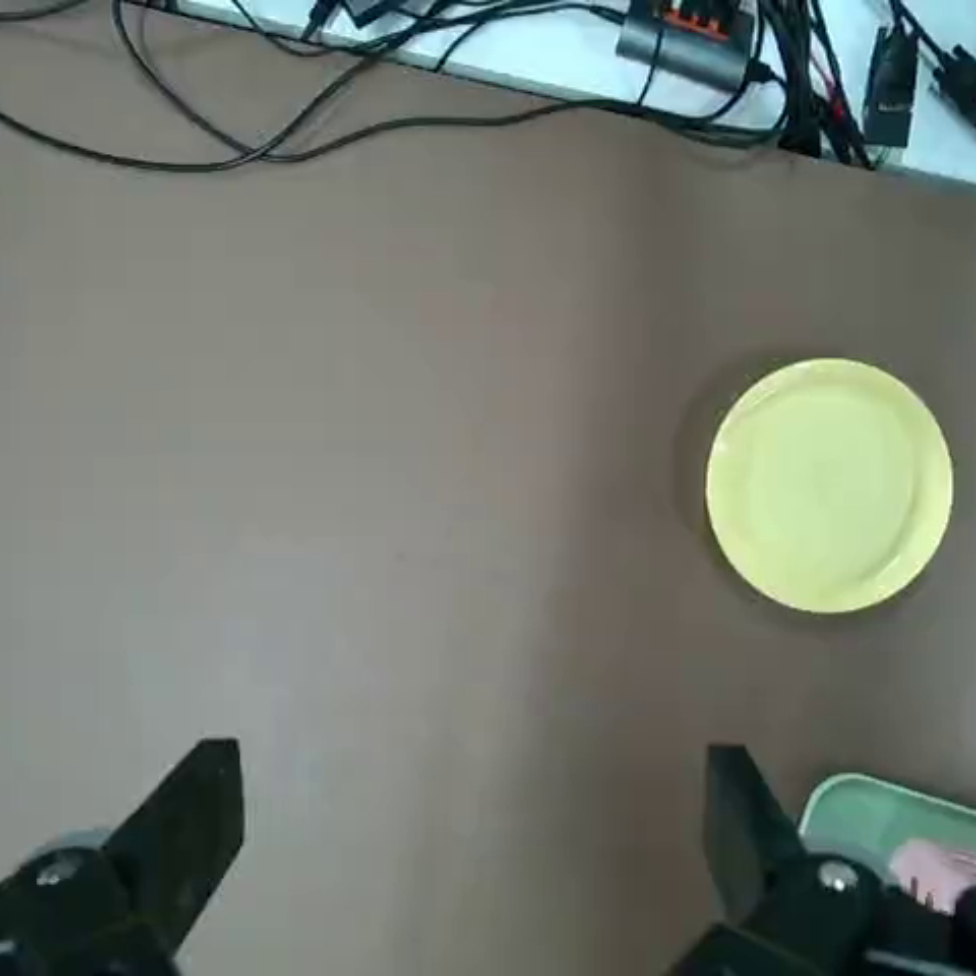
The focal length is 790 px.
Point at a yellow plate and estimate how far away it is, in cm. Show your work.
Position in the image: (830, 478)
Endpoints: (829, 360), (829, 611)
Apparent size = 611 - 360 = 251 px
Physical size ≈ 18.4 cm
Distance from the camera = focal length · physical size / apparent size = 790 · 18.4 / 251 = 57.9 cm
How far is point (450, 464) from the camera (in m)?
0.58
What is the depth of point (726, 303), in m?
0.59
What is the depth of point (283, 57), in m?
0.57
